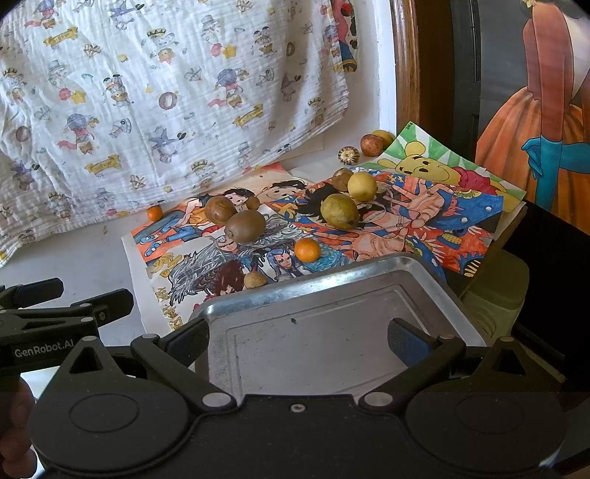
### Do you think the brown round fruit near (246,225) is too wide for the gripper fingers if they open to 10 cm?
No

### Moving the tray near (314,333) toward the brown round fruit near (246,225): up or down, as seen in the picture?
Up

